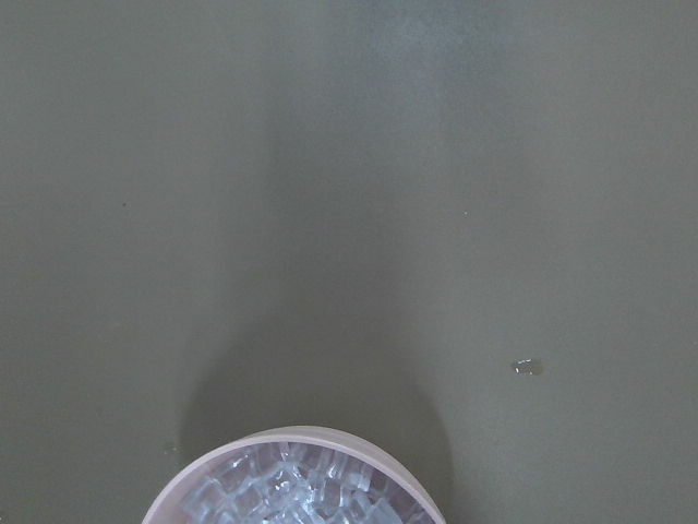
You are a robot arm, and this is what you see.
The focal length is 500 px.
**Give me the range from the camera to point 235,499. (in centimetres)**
32 cm

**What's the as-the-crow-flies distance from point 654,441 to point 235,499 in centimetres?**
28 cm

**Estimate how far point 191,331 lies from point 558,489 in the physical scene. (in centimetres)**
29 cm

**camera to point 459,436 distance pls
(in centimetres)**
36 cm

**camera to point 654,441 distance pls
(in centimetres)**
34 cm

